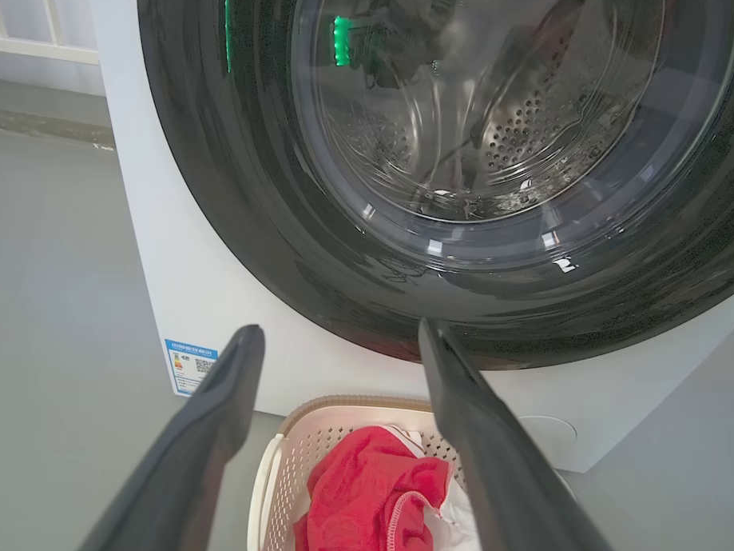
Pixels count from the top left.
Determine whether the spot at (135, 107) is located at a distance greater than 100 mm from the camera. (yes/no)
Yes.
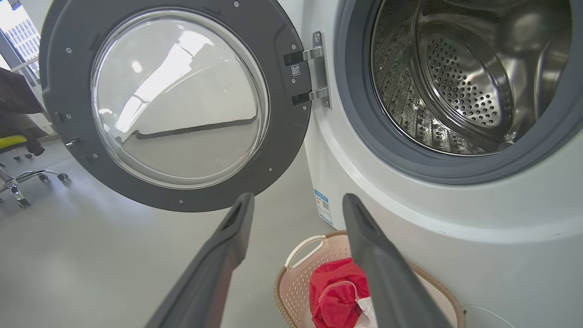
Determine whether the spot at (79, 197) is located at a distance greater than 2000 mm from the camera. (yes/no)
No.
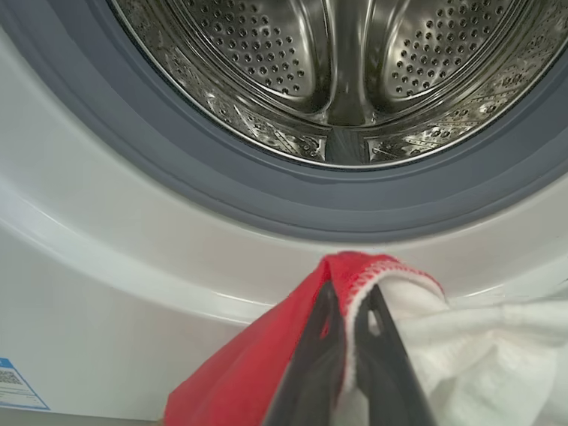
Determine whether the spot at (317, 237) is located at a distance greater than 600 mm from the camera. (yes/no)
No.
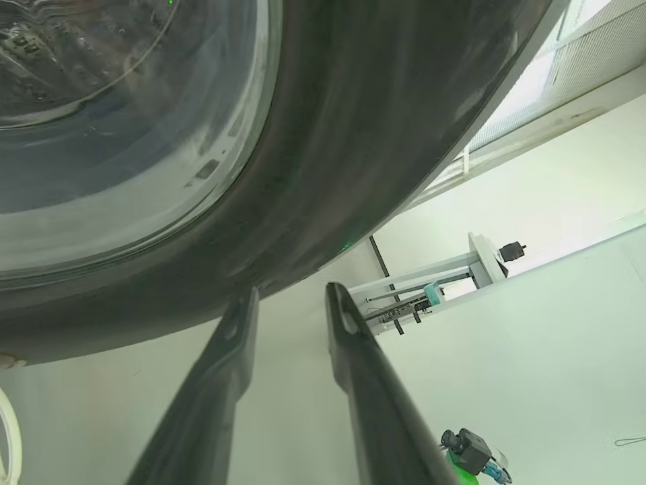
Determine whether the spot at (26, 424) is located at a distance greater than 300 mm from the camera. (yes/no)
Yes.
